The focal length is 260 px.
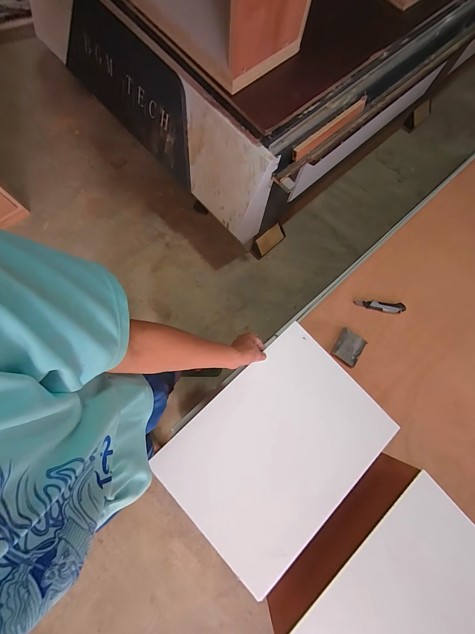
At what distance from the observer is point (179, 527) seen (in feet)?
3.744

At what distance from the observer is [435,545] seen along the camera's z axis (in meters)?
0.582

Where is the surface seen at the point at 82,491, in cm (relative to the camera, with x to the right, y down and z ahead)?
(-17.5, 19.7, 29.4)

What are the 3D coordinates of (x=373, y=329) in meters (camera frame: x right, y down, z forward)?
(0.464, 0.042, 0.890)

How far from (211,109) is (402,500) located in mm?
1205

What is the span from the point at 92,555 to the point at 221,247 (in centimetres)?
147.7

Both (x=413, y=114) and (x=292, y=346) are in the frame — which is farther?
(x=413, y=114)

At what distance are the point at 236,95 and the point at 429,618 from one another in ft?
4.527

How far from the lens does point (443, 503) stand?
0.591m

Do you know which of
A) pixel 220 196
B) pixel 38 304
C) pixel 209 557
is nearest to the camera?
pixel 38 304

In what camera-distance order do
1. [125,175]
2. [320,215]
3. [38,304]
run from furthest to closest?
1. [125,175]
2. [320,215]
3. [38,304]

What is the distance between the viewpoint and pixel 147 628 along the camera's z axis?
3.402 feet

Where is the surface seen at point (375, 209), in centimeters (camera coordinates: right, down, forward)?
(77.0, -59.9, 145.0)

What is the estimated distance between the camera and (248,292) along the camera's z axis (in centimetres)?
138.8

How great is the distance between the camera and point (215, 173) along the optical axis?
96.4 cm

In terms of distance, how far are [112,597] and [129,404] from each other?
3.929 ft

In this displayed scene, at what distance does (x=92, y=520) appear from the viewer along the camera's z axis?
286 millimetres

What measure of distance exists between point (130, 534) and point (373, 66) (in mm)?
1948

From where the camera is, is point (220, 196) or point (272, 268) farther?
point (272, 268)

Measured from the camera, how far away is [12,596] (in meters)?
0.199

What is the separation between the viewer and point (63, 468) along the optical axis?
0.819 feet

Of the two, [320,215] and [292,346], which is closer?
[292,346]

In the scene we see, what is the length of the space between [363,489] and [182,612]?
39.76 inches
